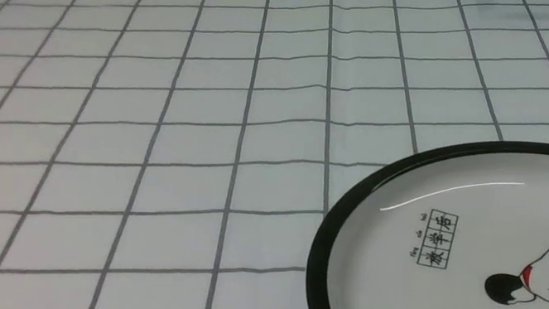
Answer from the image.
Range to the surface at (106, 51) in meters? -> 0.495 m from the camera.
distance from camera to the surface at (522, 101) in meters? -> 0.424 m, roughly.
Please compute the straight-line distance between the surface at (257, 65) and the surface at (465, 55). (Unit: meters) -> About 0.134 m.
